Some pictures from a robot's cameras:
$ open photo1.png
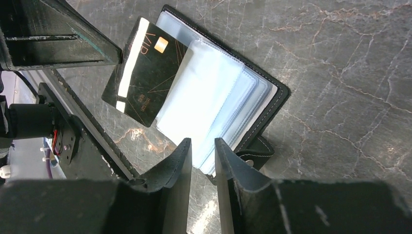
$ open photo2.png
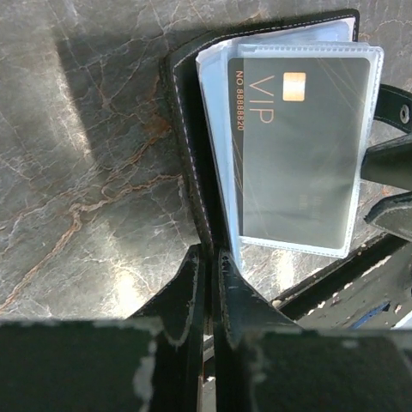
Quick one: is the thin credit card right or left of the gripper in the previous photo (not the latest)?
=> left
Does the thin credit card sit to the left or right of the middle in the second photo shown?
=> right
